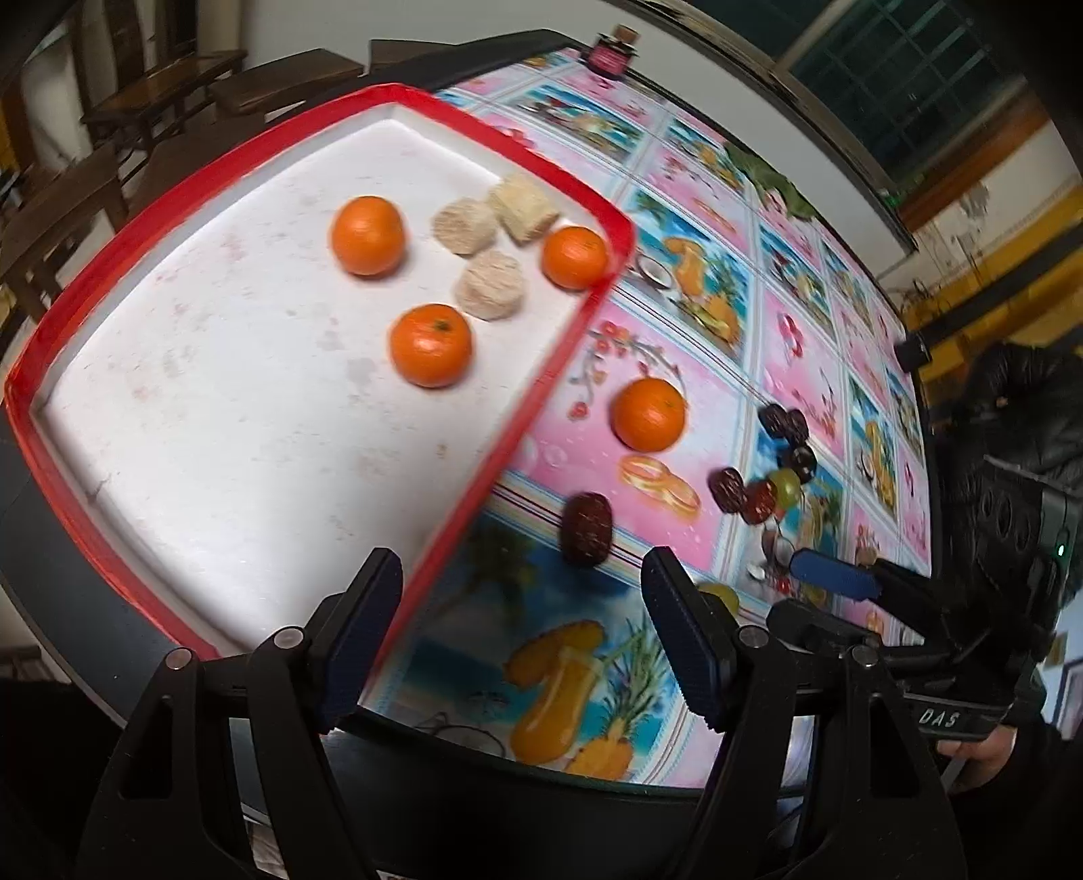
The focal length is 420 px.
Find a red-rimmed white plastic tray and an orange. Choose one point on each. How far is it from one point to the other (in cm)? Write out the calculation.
Red-rimmed white plastic tray: pixel (216, 423), depth ≈ 13.2 cm
Orange: pixel (430, 340), depth ≈ 15.0 cm
Offset across the image ≈ 9.1 cm
Depth offset = 15.0 - 13.2 = 1.8 cm
Total distance = √(offset across the image² + depth offset²) = √(9.1² + 1.8²) = 9.3 cm
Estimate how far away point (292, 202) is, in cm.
17.3
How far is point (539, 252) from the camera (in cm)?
22.0
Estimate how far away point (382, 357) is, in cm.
16.7
